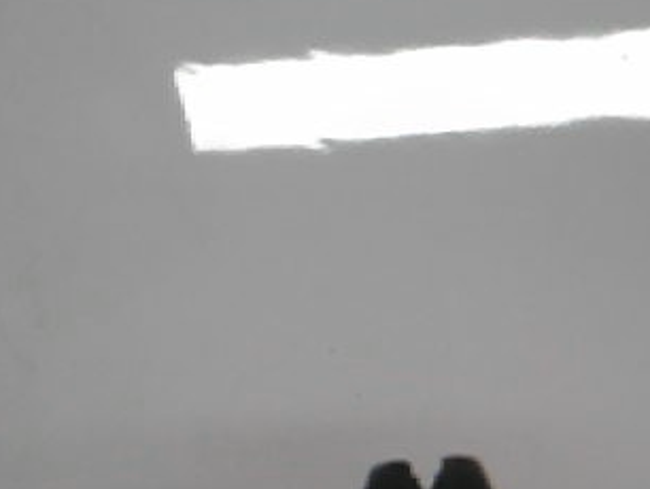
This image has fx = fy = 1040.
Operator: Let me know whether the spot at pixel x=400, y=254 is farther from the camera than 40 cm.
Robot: No
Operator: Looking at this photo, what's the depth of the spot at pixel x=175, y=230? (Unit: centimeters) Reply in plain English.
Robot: It's roughly 22.1 cm from the lens.
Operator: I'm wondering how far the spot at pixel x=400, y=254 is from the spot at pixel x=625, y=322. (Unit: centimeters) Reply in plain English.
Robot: Straight line: 4.8 cm.
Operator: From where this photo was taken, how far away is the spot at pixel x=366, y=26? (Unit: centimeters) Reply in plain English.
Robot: Roughly 23.2 cm.
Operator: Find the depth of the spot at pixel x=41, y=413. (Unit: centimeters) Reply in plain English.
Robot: Maybe 21.2 cm.
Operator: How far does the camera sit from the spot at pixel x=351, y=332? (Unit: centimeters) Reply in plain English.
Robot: Looks like 21.1 cm.
